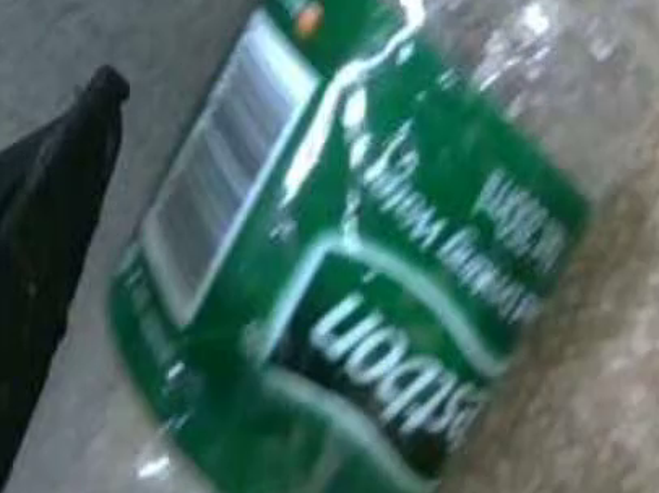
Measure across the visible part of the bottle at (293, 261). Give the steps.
Actual size ~ 5.3 cm
Endpoints: (161, 186), (495, 377)
Size in pixels = sqrt((495 - 161)**2 + (377 - 186)**2) = 385 px
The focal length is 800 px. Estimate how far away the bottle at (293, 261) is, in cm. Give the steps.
Distance = focal length * actual size / size in pixels = 800 * 5.3 / 385 = 11.0 cm
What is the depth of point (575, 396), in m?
0.144
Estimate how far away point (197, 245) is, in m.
0.110
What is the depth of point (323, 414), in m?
0.106
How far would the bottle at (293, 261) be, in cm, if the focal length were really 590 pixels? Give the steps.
Distance = focal length * actual size / size in pixels = 590 * 5.3 / 385 = 8.1 cm
